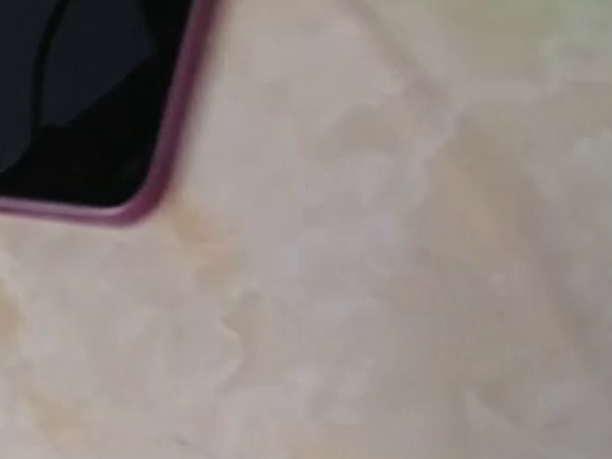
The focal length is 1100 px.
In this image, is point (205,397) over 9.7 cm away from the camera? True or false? True
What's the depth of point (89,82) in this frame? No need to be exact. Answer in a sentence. It's about 27 cm away.
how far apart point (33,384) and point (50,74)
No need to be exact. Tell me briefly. About 8 cm.
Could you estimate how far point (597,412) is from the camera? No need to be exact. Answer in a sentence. I'd estimate 22 cm.
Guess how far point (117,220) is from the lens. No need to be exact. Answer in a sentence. Point (117,220) sits about 25 cm away.
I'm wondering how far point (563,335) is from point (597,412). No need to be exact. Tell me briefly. About 2 cm apart.
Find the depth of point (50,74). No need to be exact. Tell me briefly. Looks like 27 cm.
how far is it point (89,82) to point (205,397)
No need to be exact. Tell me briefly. Around 8 cm, point to point.
